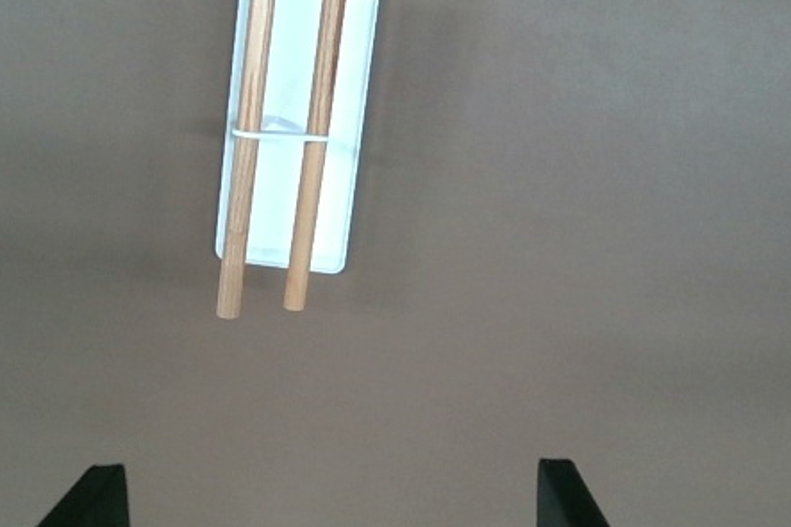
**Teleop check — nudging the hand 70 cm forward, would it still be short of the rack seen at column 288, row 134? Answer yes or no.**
No

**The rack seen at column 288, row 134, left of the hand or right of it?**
left

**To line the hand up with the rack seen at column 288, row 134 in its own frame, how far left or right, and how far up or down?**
Left 4.9 cm, then up 8.7 cm

